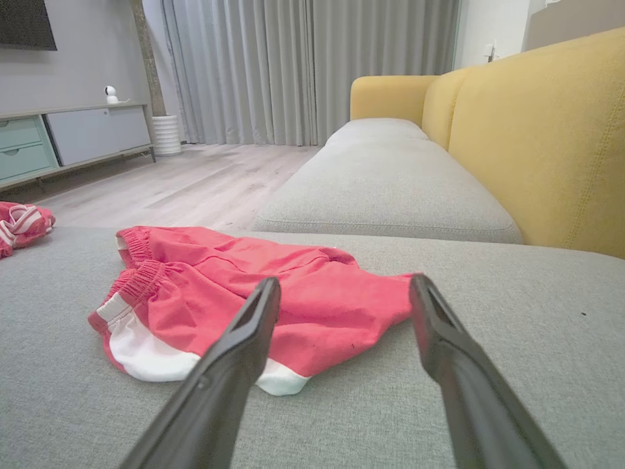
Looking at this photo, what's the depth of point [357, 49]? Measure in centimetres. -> around 339.5 cm
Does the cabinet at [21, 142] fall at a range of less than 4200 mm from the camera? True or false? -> true
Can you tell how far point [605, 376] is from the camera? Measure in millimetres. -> around 202 mm
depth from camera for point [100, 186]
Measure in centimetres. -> around 235.4 cm
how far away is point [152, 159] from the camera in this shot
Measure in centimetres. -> around 315.2 cm
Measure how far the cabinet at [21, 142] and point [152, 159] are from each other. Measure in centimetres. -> around 121.7 cm
